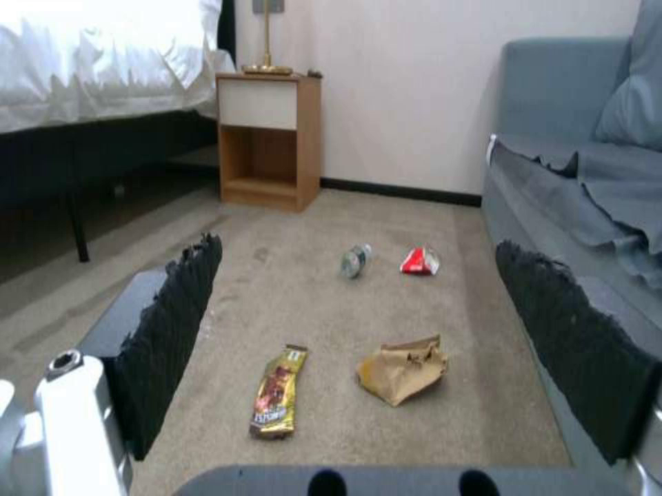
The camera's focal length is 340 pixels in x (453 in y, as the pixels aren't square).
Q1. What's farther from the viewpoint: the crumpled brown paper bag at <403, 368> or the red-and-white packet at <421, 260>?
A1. The red-and-white packet.

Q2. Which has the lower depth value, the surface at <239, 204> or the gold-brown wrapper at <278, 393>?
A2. The gold-brown wrapper at <278, 393>.

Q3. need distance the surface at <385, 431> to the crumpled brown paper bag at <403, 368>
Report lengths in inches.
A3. 4.1 in.

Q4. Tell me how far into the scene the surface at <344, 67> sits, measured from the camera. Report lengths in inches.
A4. 67.1 in.

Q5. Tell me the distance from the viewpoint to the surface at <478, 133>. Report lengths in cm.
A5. 160.7 cm.

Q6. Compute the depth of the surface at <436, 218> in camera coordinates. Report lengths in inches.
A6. 59.9 in.

